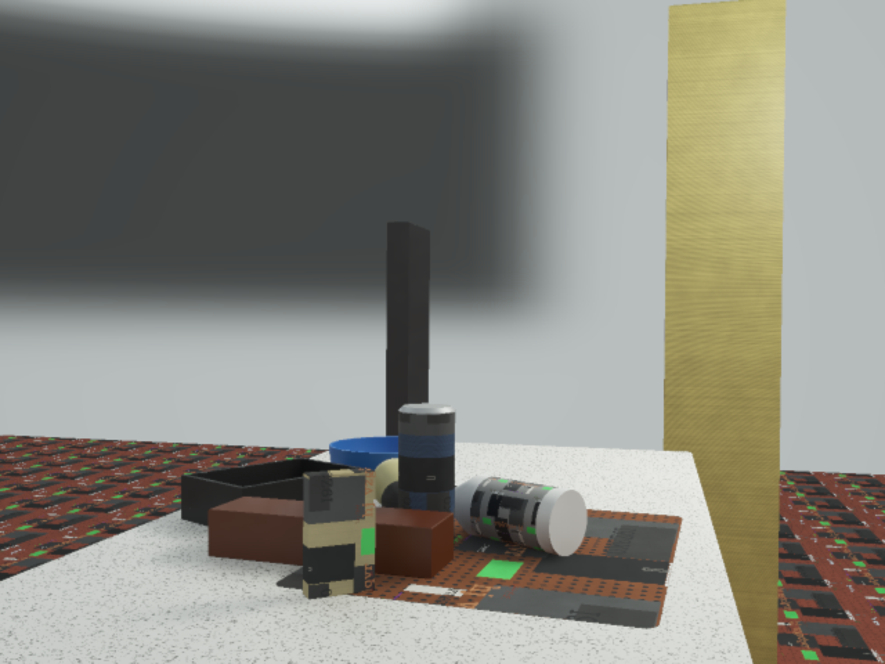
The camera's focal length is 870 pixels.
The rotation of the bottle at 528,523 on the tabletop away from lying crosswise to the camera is 43 degrees.
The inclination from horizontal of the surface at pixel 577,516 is 90 degrees.
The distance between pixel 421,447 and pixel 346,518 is 13 centimetres.
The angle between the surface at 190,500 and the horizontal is 90 degrees.
